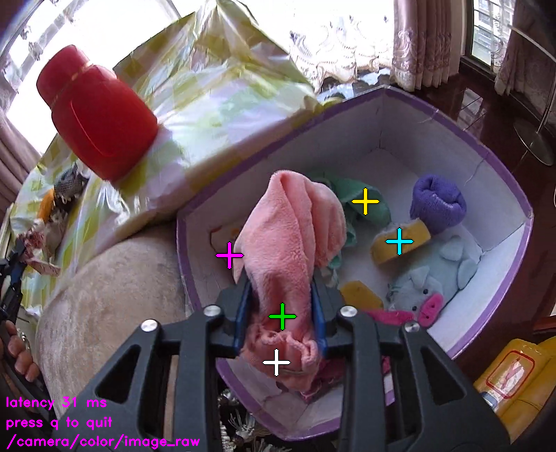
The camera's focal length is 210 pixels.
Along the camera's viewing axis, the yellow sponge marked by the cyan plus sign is 195 mm out.
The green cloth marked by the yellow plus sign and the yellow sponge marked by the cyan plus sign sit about 60 mm from each other.
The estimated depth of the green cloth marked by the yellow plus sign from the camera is 228 mm.
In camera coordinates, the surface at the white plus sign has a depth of 85 mm.
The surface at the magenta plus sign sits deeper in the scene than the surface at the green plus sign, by 156 mm.
